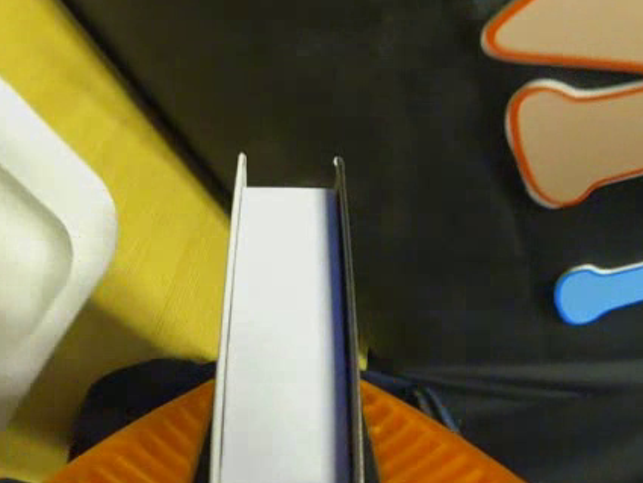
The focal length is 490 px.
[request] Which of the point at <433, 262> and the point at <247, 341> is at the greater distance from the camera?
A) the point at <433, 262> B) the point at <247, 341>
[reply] A
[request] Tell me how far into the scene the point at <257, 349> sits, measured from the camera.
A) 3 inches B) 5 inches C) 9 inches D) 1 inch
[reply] B
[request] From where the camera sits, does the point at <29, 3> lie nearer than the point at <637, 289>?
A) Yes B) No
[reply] A
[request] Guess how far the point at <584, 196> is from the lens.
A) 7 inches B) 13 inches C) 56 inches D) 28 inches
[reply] B
